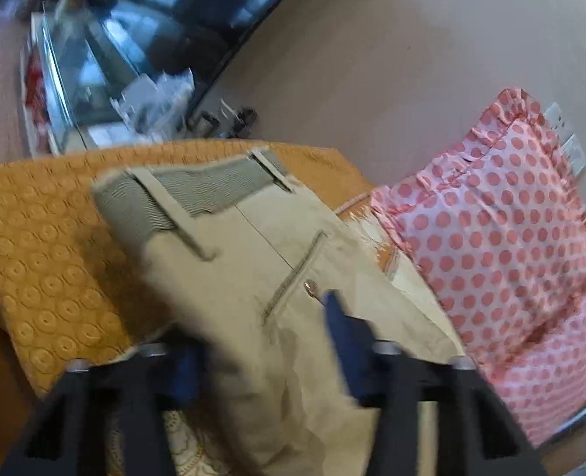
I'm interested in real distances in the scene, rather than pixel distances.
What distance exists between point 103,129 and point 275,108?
0.41m

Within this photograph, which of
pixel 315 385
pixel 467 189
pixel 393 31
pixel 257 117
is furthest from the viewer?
pixel 257 117

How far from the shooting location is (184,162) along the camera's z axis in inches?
6.87

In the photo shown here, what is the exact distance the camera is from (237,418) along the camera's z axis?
89 millimetres

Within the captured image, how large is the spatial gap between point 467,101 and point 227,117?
1.898 feet

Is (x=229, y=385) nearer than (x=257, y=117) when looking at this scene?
Yes

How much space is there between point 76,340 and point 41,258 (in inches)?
1.50

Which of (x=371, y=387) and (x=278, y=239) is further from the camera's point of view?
(x=278, y=239)

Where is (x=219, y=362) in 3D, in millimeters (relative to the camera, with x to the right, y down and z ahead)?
(-27, 48, 92)

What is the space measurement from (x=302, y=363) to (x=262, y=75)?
0.69 m

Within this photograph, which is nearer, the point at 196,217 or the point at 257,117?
the point at 196,217

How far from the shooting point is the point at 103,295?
9.1 cm

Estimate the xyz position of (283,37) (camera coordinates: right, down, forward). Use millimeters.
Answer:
(-14, -516, 556)

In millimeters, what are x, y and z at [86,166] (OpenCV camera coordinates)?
(-114, -39, 113)

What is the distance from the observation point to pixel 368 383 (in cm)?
7.1

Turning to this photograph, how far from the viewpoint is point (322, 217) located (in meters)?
0.23

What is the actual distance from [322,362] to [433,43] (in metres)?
0.64

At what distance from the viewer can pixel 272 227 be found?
17.9 cm

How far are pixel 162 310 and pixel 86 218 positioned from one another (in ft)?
0.19

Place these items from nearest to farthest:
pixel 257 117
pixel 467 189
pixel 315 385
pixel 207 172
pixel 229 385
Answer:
pixel 229 385 → pixel 315 385 → pixel 207 172 → pixel 467 189 → pixel 257 117

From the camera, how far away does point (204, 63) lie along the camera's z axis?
476 mm

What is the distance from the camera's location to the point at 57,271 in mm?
79

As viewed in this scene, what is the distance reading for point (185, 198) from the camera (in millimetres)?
136
